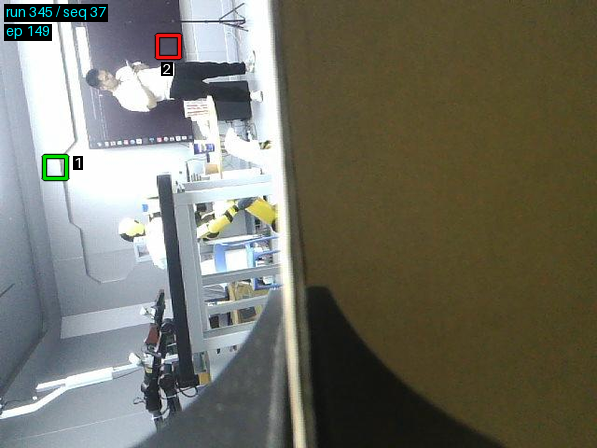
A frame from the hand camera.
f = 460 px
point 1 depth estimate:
16.2 feet.
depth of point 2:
16.1 feet.
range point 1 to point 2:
5.8 feet.
